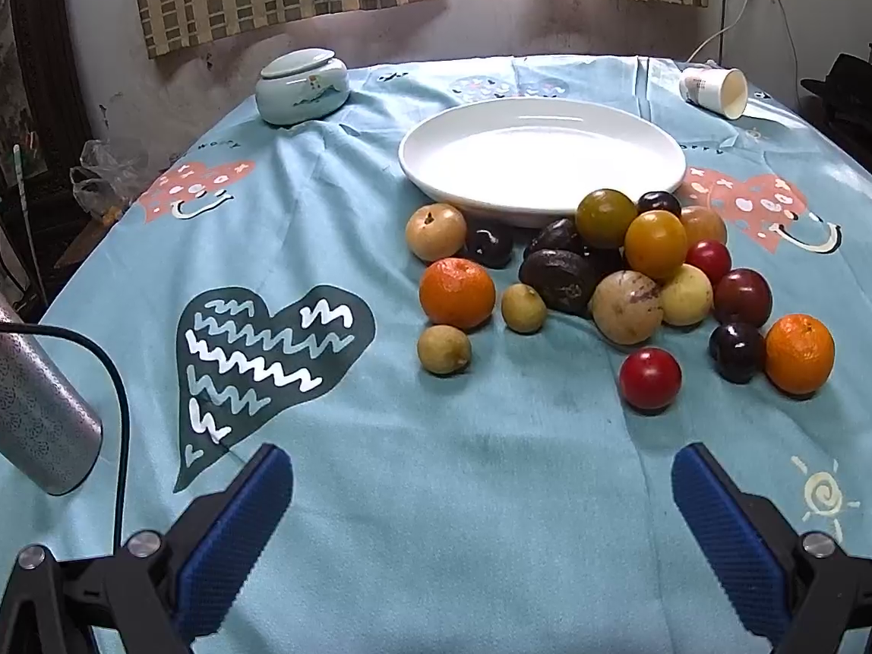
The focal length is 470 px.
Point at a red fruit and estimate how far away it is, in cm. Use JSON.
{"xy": [649, 379], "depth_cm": 21.7}
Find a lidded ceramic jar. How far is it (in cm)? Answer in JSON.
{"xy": [301, 85], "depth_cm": 52.8}
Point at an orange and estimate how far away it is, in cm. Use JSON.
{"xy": [799, 354], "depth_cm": 21.0}
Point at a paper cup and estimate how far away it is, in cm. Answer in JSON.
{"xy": [712, 92], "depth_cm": 51.0}
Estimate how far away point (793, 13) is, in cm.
93.7
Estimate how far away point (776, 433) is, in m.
0.207
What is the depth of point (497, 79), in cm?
62.3
